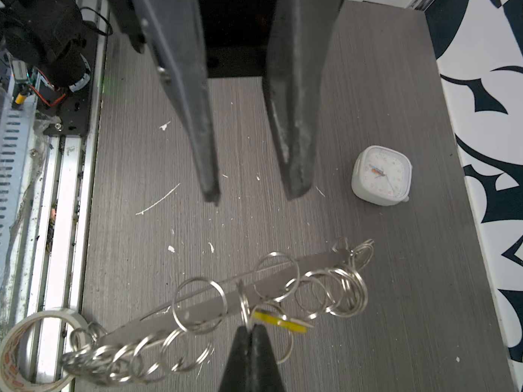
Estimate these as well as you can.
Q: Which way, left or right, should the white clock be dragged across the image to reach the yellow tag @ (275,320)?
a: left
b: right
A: a: left
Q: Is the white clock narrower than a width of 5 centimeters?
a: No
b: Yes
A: a: No
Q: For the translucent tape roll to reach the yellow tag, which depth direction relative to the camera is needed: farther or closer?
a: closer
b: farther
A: a: closer
